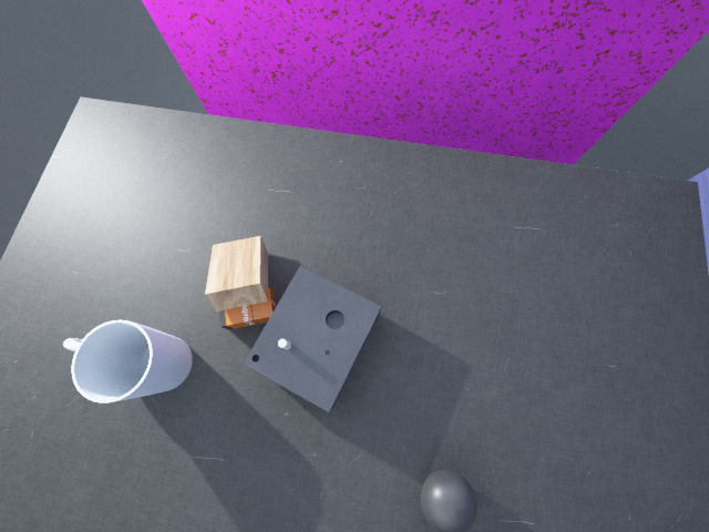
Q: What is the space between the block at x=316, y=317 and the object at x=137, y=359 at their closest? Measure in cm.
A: 8 centimetres
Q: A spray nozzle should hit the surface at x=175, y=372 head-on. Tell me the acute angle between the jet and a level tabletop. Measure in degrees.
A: 4 deg
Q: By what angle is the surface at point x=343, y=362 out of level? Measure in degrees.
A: 0 deg
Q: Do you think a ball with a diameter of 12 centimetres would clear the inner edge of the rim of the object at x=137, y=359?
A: no
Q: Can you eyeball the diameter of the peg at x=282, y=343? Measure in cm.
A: 1 centimetre
